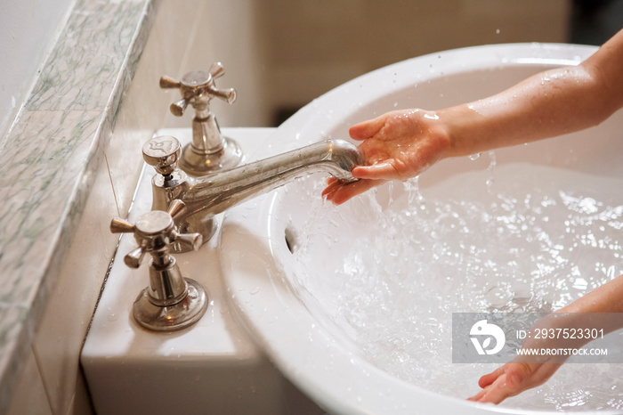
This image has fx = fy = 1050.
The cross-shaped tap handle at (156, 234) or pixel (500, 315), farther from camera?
pixel (500, 315)
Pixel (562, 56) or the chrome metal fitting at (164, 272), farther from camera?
pixel (562, 56)
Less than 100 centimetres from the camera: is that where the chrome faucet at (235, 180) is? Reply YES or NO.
YES
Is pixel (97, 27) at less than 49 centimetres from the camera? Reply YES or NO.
NO
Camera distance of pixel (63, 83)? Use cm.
approx. 81.8 centimetres
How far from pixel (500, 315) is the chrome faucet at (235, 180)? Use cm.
approx. 27.0 centimetres
